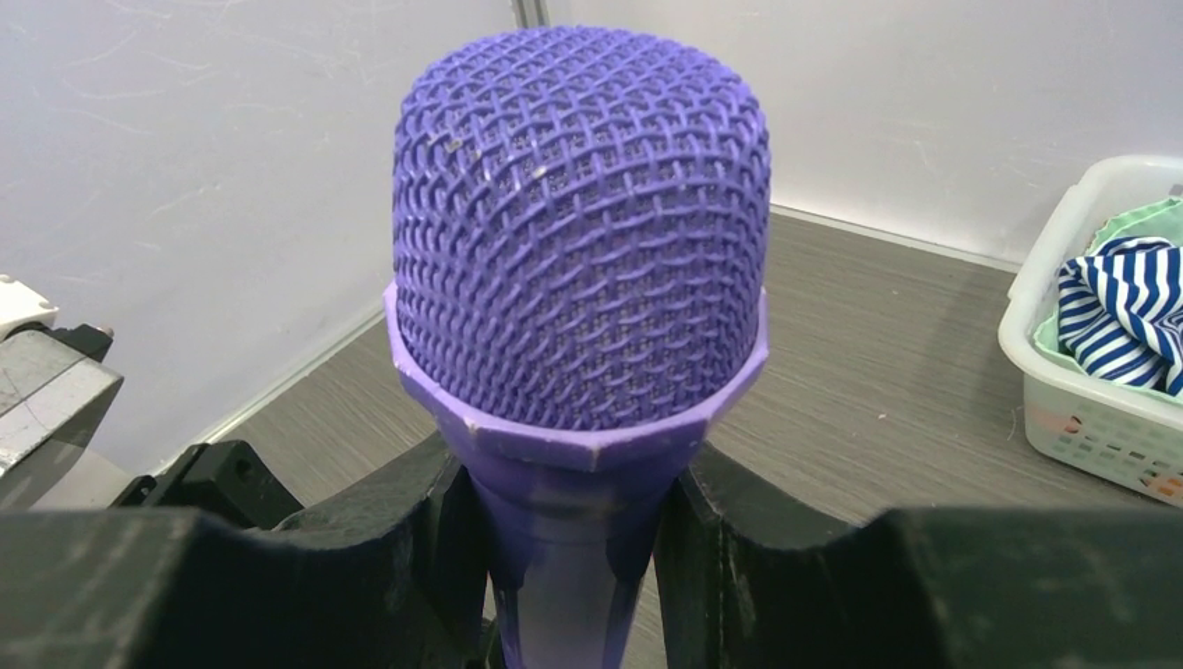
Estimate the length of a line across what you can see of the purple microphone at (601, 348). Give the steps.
Actual size: about 5.1 cm
Endpoints: (393, 345), (767, 352)
Size in the image = sqrt((767 - 393)^2 + (352 - 345)^2) = 374 px
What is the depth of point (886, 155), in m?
0.573
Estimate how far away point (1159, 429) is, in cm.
31.2
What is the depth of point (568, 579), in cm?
10.2
